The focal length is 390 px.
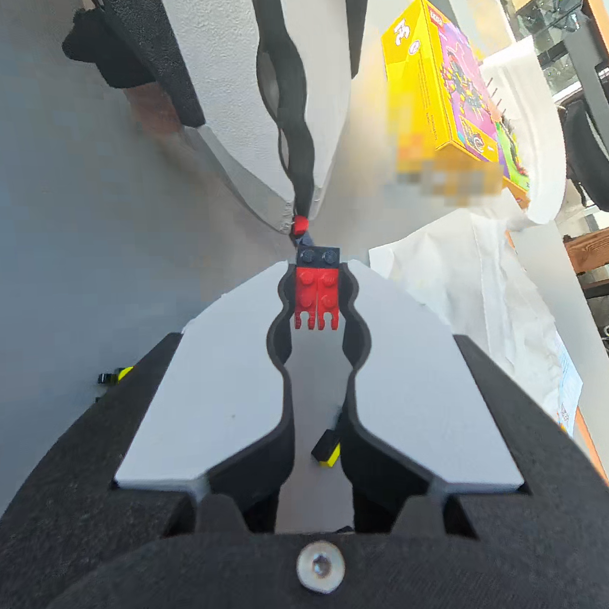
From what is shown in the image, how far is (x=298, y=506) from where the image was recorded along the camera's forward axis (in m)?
0.185

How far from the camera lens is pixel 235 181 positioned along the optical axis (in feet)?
0.442

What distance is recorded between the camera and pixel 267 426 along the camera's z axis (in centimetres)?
7.2

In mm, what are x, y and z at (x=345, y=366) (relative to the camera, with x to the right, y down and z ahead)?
(24, 36, 224)

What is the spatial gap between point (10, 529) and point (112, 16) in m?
0.112

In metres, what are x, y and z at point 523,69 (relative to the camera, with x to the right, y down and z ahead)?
(0.105, -0.113, 0.181)

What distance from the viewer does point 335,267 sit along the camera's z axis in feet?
0.469

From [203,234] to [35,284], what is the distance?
7.1 centimetres

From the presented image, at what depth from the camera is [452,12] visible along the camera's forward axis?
459 millimetres

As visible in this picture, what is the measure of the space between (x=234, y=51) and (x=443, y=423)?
11.5 cm

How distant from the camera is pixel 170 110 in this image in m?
0.152

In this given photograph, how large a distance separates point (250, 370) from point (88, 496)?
3.5cm

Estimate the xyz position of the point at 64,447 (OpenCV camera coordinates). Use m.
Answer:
(-0.041, 0.025, 0.069)

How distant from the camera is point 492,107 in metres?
0.341

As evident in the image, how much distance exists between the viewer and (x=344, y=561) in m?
0.051

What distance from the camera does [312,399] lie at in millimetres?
205
